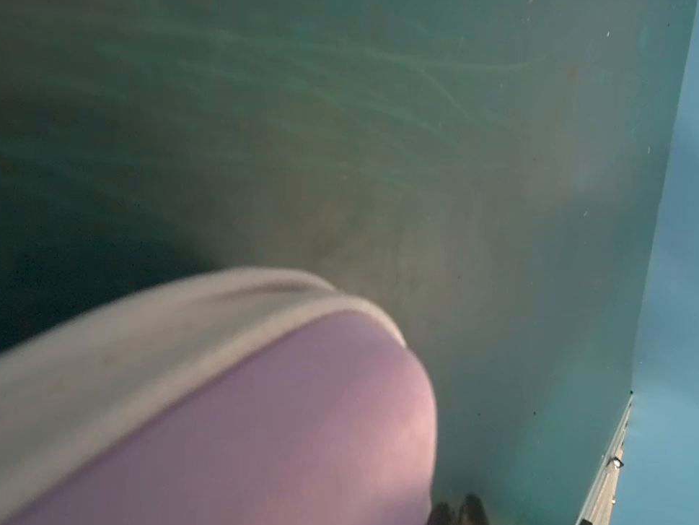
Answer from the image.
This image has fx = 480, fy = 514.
Give me the range from the camera to the spot at pixel <668, 469>. (in centimetres)
52.0 centimeters

Order the spot at pixel <498, 19> and the spot at pixel <465, 305> by distance to the camera: which is closest?
the spot at pixel <498, 19>

Which one is closer up, the spot at pixel <444, 86> or the spot at pixel <264, 186>?
the spot at pixel <264, 186>

What distance separates the spot at pixel <285, 225> from the camera? (in centimetres)
8.4 centimeters

